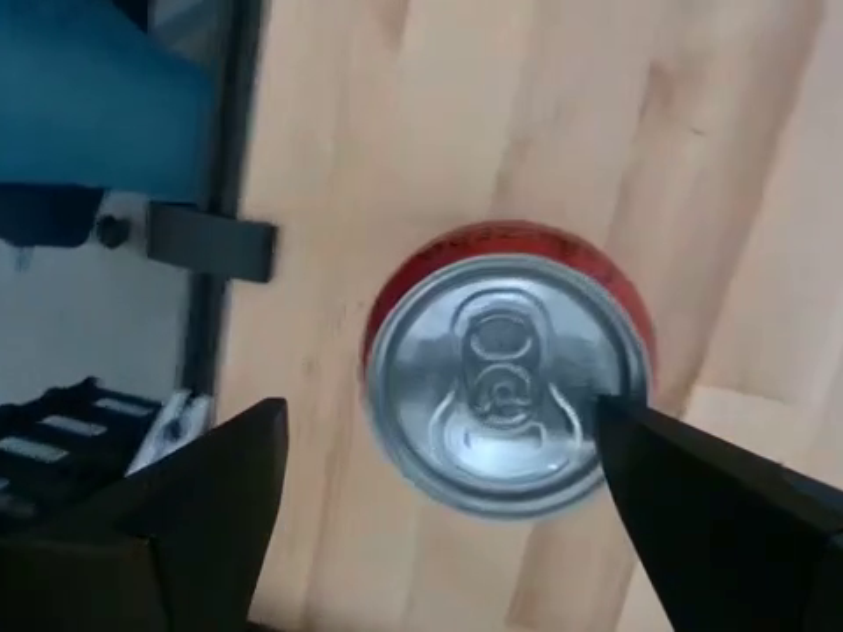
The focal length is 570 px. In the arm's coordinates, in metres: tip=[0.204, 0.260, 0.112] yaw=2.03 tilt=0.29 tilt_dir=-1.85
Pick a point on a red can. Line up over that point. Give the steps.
Red can: at (506, 380)
Where the gripper would land: (451, 414)
Gap right in the picture ≈ 0.010 m
Gap up in the picture ≈ 0.007 m
Picture right, in the arm's axes = (cos(yaw), sin(yaw)) = (cos(2.03), sin(2.03)) = (-0.443, 0.896)
Picture up, in the arm's axes = (-sin(yaw), cos(yaw)) = (-0.896, -0.443)
Move = gap right × picture right + gap up × picture up = 0.010 × (-0.443, 0.896) + 0.007 × (-0.896, -0.443) = (-0.011, 0.006) m
New position = tip + move = (0.204, 0.260) + (-0.011, 0.006) = (0.193, 0.266) m
Distance to move = √((-0.011)² + 0.006²) = 0.013 m
Lined up before the move (within 0.02 m)? 0.013 < 0.02, so yes
